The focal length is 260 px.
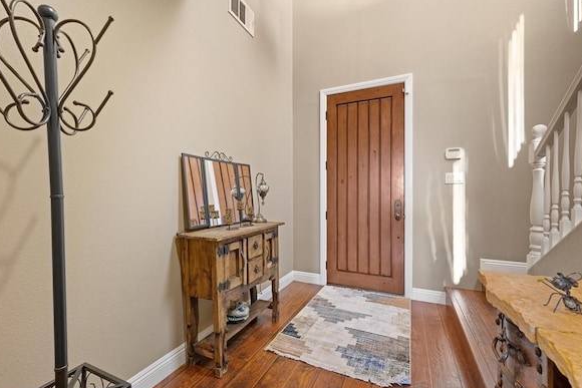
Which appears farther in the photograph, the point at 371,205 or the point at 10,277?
the point at 371,205

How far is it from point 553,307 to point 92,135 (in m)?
1.93

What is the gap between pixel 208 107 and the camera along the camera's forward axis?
6.93ft

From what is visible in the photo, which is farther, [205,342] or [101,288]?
[205,342]

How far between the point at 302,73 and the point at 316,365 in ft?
10.7

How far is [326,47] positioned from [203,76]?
2009mm

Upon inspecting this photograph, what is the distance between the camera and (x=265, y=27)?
2.96 meters

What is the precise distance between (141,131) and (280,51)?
235 centimetres

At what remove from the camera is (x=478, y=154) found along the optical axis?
8.82ft

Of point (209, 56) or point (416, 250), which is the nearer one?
point (209, 56)

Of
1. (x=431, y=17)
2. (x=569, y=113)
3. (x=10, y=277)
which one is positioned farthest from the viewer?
(x=431, y=17)

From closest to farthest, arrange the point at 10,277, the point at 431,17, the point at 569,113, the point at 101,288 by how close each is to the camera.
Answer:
the point at 10,277 < the point at 101,288 < the point at 569,113 < the point at 431,17

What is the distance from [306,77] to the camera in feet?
11.5

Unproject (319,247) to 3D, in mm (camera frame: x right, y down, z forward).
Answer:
(374, 693, 3449)

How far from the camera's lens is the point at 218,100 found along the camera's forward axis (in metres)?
2.22

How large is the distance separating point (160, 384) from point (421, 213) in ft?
9.06

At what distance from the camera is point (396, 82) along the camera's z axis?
3015mm

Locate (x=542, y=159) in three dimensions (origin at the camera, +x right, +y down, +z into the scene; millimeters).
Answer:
(1959, -266, 2051)

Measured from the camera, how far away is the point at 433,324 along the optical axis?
237 cm

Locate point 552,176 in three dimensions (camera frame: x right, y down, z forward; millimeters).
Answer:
(1932, -126, 1946)

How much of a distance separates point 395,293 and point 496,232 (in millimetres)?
1197

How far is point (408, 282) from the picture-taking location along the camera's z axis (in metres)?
2.95

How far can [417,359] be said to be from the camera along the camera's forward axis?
1875 mm
